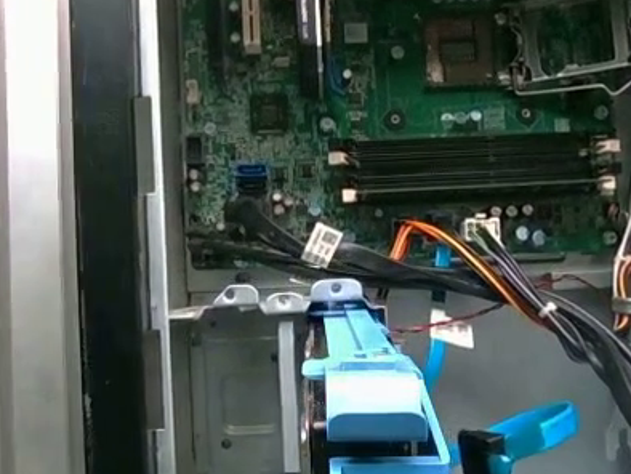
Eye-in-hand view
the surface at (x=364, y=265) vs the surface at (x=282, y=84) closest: the surface at (x=364, y=265)
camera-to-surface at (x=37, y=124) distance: 38 centimeters
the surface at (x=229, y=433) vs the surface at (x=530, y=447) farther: the surface at (x=229, y=433)
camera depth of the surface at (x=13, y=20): 39 centimeters
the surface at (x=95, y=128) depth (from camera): 20 centimeters
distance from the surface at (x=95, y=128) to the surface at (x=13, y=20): 24 centimeters
